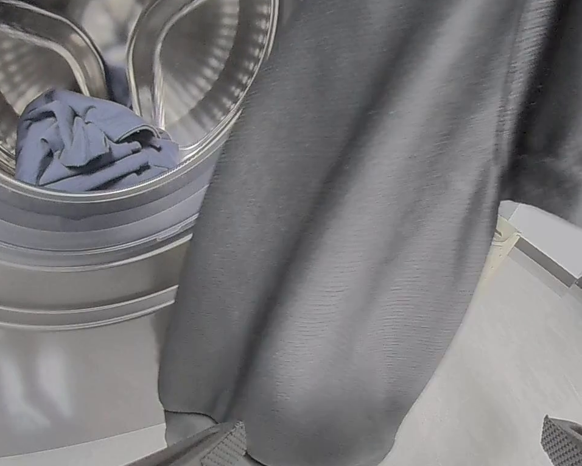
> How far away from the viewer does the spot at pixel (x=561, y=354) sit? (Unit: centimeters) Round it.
~87 cm.
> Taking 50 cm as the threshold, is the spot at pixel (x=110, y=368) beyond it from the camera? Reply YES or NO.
NO.
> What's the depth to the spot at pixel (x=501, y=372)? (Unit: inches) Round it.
~28 in.
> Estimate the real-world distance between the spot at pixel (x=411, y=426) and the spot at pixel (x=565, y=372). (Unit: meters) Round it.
~0.78 m.
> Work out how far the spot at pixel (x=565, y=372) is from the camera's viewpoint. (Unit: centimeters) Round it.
~77 cm.
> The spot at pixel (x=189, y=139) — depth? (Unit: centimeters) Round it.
~51 cm.
